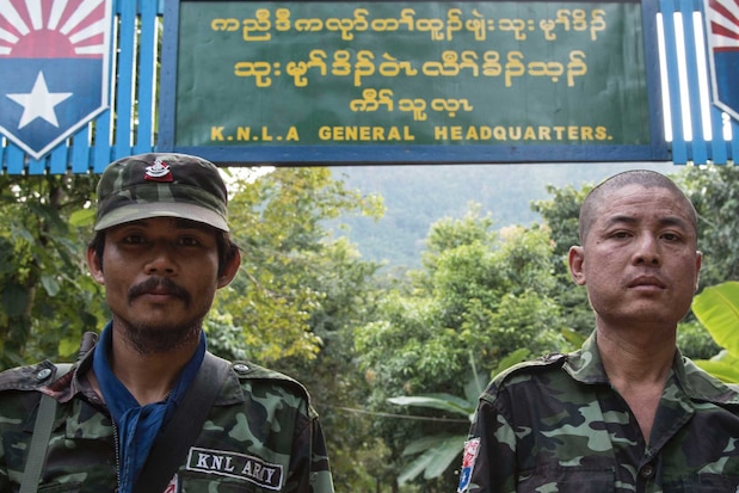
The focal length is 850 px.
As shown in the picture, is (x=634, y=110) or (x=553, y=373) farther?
(x=634, y=110)

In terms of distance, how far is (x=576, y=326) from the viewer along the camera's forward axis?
65.8 feet

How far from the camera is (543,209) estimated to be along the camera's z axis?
23633mm

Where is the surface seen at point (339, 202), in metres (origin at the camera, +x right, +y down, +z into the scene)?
(-0.50, -0.74, 14.35)

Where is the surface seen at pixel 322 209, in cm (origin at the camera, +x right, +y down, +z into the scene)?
(-78, -63, 1443)

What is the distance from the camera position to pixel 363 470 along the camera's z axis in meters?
22.8

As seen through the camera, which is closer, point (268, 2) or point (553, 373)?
point (553, 373)

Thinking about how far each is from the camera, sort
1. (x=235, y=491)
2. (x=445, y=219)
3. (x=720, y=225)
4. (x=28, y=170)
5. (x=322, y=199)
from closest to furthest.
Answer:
(x=235, y=491) < (x=28, y=170) < (x=322, y=199) < (x=720, y=225) < (x=445, y=219)

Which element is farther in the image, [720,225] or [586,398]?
[720,225]

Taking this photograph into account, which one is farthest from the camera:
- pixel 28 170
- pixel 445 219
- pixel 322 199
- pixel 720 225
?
pixel 445 219

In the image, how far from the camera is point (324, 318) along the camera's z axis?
22.9 m

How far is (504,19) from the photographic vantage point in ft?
16.9

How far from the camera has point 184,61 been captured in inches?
200

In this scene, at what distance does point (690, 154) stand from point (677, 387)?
323 cm

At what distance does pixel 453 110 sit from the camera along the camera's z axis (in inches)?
199

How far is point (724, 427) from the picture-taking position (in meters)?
1.98

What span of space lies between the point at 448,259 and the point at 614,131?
13376 mm

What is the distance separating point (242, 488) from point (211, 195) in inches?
27.1

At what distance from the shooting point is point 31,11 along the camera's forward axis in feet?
16.4

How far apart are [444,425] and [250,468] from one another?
17.3 metres

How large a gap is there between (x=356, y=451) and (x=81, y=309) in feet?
53.8

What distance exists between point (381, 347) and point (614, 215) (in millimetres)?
17214

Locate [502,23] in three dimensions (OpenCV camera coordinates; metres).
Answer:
(0.81, -1.36, 5.14)
